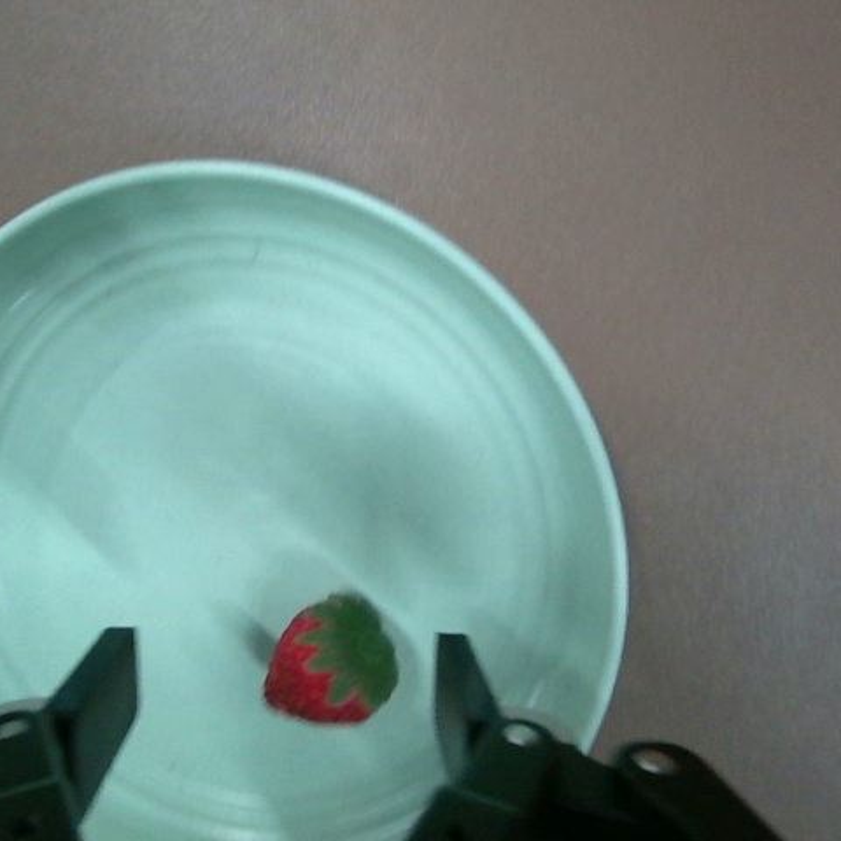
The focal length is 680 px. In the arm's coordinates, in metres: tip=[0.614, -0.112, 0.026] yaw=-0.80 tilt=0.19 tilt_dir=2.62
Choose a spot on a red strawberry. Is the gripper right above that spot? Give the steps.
Red strawberry: pixel (332, 670)
Where the gripper would land: (290, 674)
Gap right in the image ~ 0.011 m
Gap up in the image ~ 0.002 m
Image right, in the arm's axes = (cos(yaw), sin(yaw)) = (cos(-0.80), sin(-0.80)) = (0.697, -0.717)
Image up, in the arm's axes = (-sin(yaw), cos(yaw)) = (0.717, 0.697)
Move = gap right * image right + gap up * image up = 0.011 * (0.697, -0.717) + 0.002 * (0.717, 0.697) = (0.009, -0.006) m
Goal = tip + move = (0.614, -0.112) + (0.009, -0.006) = (0.623, -0.118) m
Distance to move = sqrt(0.009**2 + (-0.006)**2) = 0.011 m
Lined up (within 0.02 m)? 0.011 < 0.02, so yes
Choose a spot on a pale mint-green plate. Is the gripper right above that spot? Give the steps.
Pale mint-green plate: pixel (214, 395)
Where the gripper would land: (290, 674)
Gap right in the image ~ -0.023 m
Gap up in the image ~ 0.068 m
Image right, in the arm's axes = (cos(yaw), sin(yaw)) = (cos(-0.80), sin(-0.80)) = (0.697, -0.717)
Image up, in the arm's axes = (-sin(yaw), cos(yaw)) = (0.717, 0.697)
Move = gap right * image right + gap up * image up = -0.023 * (0.697, -0.717) + 0.068 * (0.717, 0.697) = (0.033, 0.064) m
Goal = tip + move = (0.614, -0.112) + (0.033, 0.064) = (0.647, -0.048) m
Distance to move = sqrt(0.033**2 + 0.064**2) = 0.072 m
Lined up (within 0.02 m)? 0.072 >= 0.02, so no
